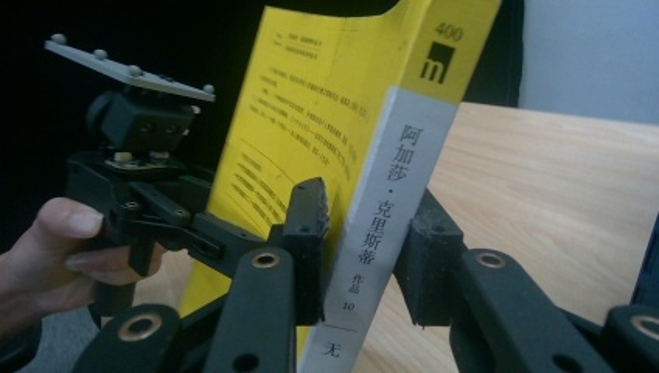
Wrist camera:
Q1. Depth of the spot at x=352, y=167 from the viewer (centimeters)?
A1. Roughly 8.3 centimeters.

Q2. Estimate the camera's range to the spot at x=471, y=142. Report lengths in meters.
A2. About 0.460 meters from the camera.

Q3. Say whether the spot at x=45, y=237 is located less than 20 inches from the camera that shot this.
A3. Yes.

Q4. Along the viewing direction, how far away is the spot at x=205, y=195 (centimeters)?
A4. Roughly 22.2 centimeters from the viewpoint.

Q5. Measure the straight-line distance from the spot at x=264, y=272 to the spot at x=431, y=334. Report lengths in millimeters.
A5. Roughly 194 millimeters in a straight line.

